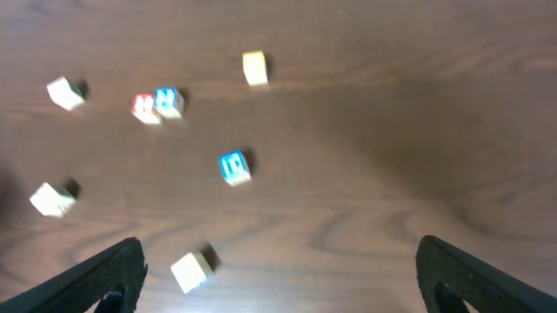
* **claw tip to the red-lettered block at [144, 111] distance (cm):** 36.7
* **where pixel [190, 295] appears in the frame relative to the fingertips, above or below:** below
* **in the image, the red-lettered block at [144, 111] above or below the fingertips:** above
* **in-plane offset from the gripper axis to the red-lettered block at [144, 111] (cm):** left 18.8 and down 3.7
